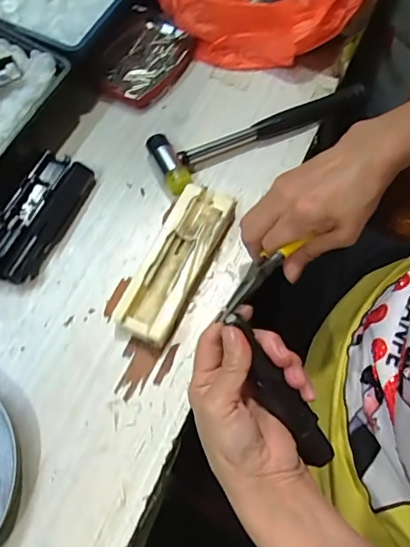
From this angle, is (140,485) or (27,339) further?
(27,339)

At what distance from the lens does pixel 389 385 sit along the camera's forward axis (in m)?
0.318

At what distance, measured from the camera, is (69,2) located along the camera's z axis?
1.513 ft

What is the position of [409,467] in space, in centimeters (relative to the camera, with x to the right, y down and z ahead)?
(10.6, 10.0, 25.4)

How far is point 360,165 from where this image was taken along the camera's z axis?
0.329 m

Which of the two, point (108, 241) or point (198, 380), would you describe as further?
point (108, 241)

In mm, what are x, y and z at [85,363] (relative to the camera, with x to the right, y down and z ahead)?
(-91, 68, 374)

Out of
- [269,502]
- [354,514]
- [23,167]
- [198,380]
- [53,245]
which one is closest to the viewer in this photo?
[269,502]

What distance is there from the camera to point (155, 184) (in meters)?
0.437

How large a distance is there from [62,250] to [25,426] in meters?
0.140

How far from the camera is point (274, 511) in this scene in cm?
29.3

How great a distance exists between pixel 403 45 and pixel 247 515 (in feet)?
1.867

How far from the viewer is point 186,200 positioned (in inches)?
16.20

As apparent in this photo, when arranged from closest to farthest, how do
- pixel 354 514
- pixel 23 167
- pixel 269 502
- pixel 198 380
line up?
pixel 269 502 < pixel 198 380 < pixel 354 514 < pixel 23 167

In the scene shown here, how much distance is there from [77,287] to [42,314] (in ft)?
0.113

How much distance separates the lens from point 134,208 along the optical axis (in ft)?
1.413

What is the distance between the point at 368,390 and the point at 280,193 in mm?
153

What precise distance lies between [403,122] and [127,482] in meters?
0.323

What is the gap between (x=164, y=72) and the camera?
1.603 ft

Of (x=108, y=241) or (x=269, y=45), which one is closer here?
(x=108, y=241)

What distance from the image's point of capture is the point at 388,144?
1.100 feet

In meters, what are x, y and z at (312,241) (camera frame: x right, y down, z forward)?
(0.074, -0.023, 0.330)

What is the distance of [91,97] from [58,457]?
0.334 meters
